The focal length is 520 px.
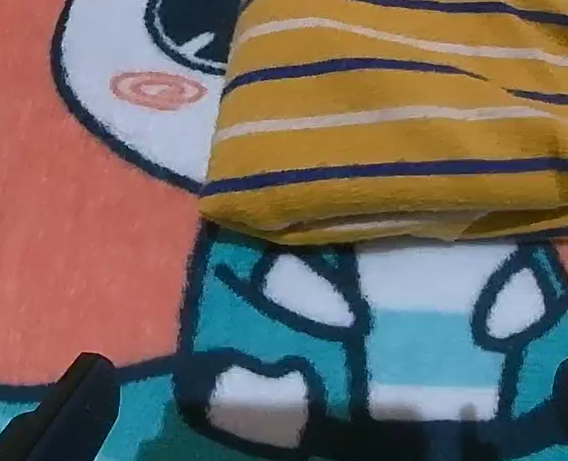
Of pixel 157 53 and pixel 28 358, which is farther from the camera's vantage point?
pixel 157 53

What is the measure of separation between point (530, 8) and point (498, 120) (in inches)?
2.64

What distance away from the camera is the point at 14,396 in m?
0.189

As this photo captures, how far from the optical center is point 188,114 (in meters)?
0.235

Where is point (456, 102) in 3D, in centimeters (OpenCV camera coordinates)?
(6.3, -4.7, 17.8)

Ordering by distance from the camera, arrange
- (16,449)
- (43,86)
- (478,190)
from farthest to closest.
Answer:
(43,86), (478,190), (16,449)

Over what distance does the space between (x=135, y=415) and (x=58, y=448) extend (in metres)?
0.109

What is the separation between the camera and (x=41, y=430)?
0.274ft

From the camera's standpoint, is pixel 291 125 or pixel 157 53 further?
pixel 157 53

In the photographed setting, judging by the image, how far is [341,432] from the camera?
0.183 metres

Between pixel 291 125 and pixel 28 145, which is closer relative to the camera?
pixel 291 125

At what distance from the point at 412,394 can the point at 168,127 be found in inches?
6.21

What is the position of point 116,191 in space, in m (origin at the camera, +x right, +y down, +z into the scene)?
(-0.075, -0.017, 0.222)

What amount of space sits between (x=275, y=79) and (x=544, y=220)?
4.91 inches

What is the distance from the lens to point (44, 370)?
19.4cm

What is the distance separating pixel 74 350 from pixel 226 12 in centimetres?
18.4

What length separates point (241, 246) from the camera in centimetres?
21.1

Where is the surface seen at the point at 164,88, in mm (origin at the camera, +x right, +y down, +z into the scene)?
(-59, -69, 240)

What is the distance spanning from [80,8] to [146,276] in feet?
0.555

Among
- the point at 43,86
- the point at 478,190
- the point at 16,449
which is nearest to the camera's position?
the point at 16,449

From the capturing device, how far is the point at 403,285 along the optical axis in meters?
0.202

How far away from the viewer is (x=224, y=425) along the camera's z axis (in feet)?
0.610

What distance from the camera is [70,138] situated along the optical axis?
0.233 m
